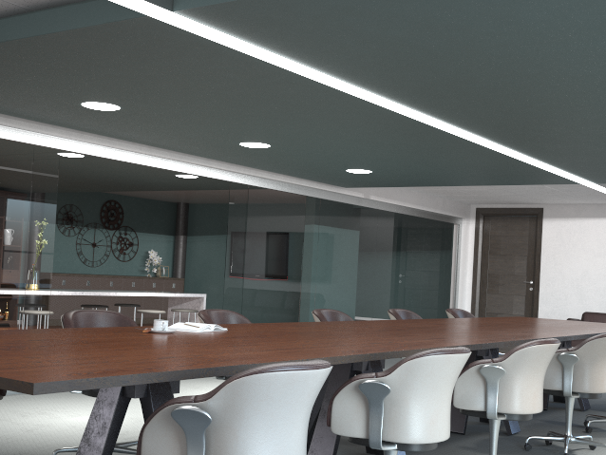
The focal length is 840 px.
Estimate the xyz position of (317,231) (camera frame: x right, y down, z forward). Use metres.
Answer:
(0.17, 0.04, 9.51)

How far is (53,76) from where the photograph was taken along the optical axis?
4.77 meters

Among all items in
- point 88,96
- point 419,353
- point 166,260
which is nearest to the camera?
point 419,353

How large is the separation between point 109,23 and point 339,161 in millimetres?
4025

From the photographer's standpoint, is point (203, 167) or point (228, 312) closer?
point (228, 312)

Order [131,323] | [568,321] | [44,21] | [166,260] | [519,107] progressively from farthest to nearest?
[166,260] → [568,321] → [519,107] → [131,323] → [44,21]

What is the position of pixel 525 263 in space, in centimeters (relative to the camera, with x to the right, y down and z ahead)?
(322, 52, 1207)

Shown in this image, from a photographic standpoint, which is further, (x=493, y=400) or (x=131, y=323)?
(x=131, y=323)

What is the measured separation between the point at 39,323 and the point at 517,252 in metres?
7.63

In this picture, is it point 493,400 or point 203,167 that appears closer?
point 493,400

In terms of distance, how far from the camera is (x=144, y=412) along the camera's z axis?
124 inches

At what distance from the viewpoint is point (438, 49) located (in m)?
3.74

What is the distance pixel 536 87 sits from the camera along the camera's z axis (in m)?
4.33

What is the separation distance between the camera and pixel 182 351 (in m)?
3.03

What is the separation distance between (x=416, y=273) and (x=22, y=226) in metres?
6.25

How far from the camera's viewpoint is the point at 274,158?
7.57 meters

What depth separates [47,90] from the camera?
518 centimetres

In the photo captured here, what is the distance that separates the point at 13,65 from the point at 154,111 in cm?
123

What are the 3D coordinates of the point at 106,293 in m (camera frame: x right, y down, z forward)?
(-2.13, 0.72, 9.23)

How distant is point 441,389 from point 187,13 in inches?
70.8

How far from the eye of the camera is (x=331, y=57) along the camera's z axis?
13.1ft

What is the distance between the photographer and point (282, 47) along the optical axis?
3.87m

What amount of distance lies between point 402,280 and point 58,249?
233 inches
